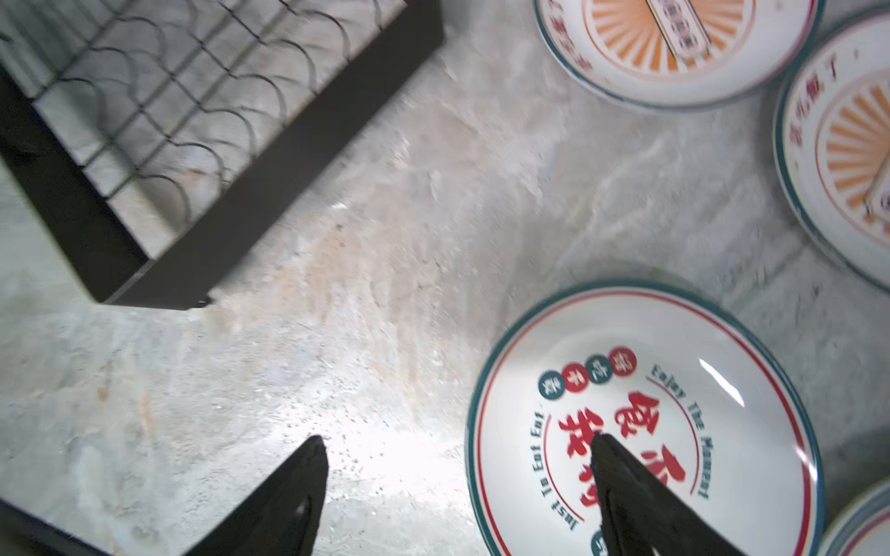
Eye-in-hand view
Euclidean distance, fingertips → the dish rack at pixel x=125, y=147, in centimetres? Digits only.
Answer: 35.8
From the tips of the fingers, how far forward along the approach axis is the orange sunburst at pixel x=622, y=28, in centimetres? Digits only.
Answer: 23.7
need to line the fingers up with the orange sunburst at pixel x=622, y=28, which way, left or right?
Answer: right
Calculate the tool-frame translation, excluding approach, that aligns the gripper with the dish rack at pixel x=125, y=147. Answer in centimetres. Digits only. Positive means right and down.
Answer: (-27.6, -5.8)
